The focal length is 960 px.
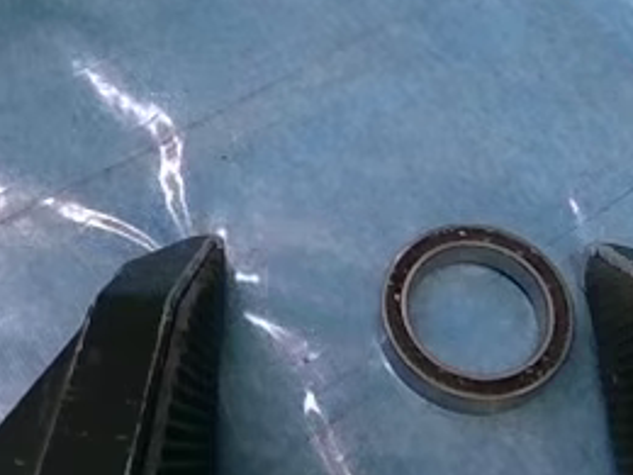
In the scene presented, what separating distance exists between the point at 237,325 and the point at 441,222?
0.027 m

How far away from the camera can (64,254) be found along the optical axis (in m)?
0.110

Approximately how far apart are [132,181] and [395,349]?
0.038 meters

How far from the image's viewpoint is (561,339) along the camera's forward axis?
103mm

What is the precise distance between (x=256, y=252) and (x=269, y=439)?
2.2cm

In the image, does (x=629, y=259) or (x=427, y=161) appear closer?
(x=629, y=259)

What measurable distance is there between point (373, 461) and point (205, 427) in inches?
0.73

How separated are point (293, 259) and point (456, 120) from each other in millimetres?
29

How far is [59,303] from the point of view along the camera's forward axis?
0.107 metres

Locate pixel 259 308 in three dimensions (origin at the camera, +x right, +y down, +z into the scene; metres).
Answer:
(-0.006, 0.008, 0.109)

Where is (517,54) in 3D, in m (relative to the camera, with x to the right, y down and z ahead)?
(0.027, -0.024, 0.128)

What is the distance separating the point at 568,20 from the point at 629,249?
0.041 m

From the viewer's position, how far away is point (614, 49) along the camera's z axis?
13.0cm

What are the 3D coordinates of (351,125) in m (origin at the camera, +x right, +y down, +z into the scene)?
(0.005, -0.014, 0.121)

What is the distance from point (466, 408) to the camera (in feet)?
0.334

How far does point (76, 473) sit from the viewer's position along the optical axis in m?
0.067

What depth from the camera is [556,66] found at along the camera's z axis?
0.419ft

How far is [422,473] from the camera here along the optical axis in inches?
3.95

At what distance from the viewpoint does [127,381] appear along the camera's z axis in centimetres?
7.5
